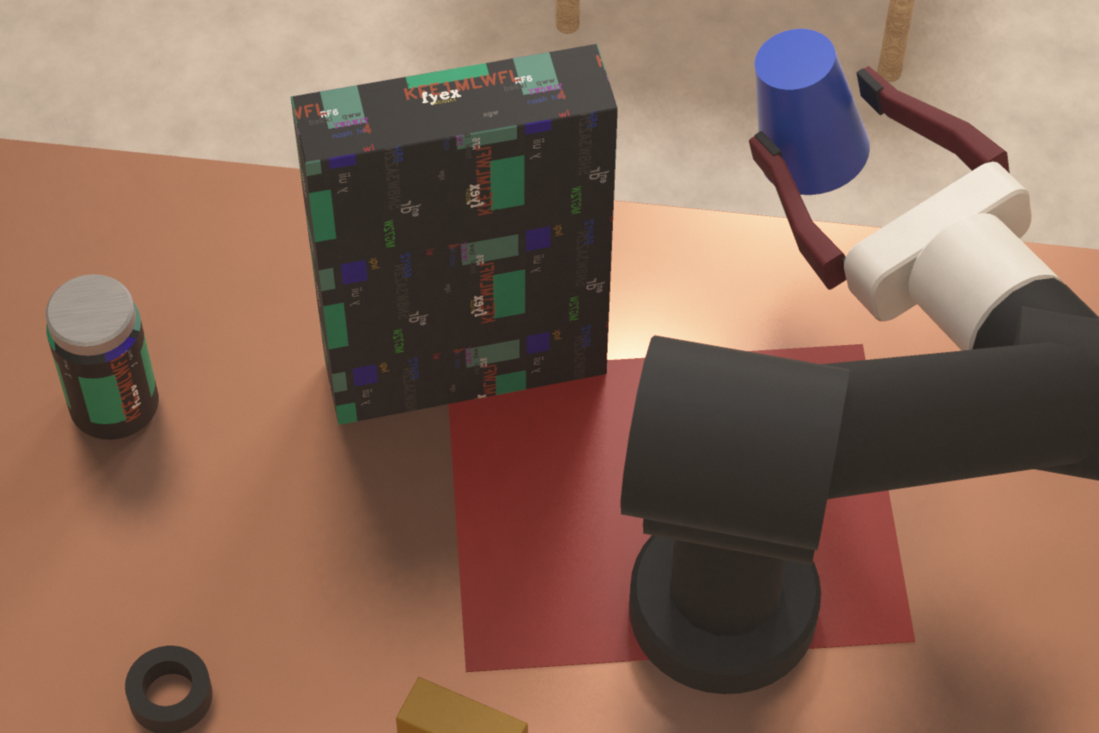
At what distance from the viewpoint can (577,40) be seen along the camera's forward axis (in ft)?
9.541

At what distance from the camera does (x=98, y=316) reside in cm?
162.6

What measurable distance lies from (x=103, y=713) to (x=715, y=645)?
1.301 ft

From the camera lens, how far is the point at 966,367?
1.360 m

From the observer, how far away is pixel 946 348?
5.771 ft

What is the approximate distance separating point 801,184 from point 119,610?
534mm

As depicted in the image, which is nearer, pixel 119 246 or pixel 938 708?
pixel 938 708

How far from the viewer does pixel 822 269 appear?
1.554m

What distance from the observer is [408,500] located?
1.688 m

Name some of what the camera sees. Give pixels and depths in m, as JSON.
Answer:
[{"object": "box", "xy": [461, 229], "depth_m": 1.564}, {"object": "jar", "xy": [101, 356], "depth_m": 1.629}]

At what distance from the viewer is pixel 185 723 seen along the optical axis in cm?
158.7

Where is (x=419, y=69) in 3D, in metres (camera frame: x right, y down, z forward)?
(-0.151, -0.345, 2.883)

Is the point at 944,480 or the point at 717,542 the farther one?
the point at 717,542

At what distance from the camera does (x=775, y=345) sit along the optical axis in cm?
176.0

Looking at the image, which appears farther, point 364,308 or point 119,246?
point 119,246

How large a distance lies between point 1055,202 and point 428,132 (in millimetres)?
1443

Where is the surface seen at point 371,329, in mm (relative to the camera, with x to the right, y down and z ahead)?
(-117, -25, 1633)

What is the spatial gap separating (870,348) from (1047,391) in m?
0.376
